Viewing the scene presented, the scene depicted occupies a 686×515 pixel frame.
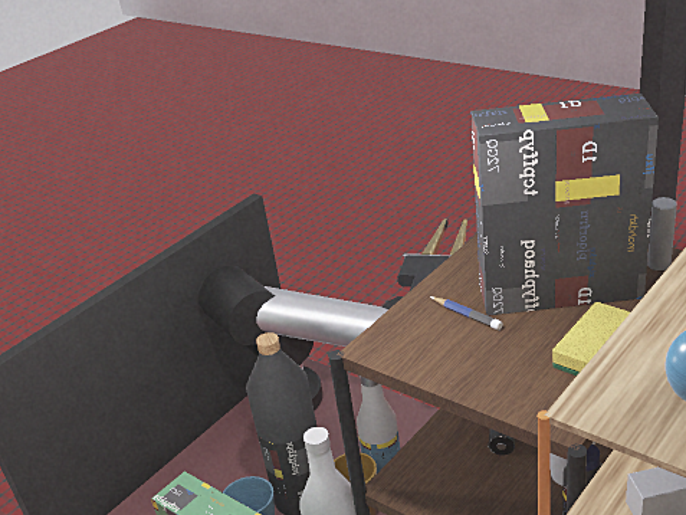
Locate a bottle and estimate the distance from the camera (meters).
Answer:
[281, 420], 1.278 meters

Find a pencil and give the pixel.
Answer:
(469, 312)

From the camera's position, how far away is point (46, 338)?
4.270ft

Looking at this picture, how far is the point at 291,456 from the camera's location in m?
1.315

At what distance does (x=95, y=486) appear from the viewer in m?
1.439

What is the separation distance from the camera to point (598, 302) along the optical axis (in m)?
0.961

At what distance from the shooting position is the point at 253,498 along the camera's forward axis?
4.470ft

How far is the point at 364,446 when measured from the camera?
4.413 feet

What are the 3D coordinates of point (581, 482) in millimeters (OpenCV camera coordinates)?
(224, 212, 824)

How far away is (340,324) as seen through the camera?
1424 millimetres

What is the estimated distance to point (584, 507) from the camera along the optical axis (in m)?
0.759
